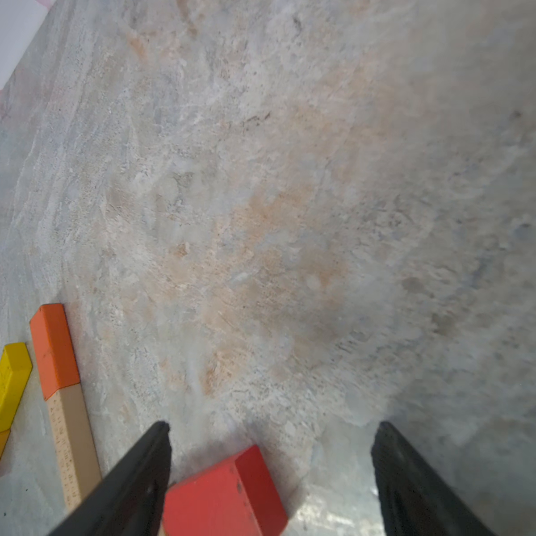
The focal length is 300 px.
Q: Does the hand have to go higher or lower in its camera image to point at the red end block located at [223, 497]? Reply in plain English.
A: Looks like down.
Q: How far sideways must you move the gripper to be aligned with the red end block located at [223, 497]? Answer in mm. Reply in plain English.
A: It comes to 21 mm left.
Q: How far forward is the red end block located at [223, 497], measured from the fingertips along where the gripper points? Answer in mm. Reply in plain English.
A: 7 mm or so.
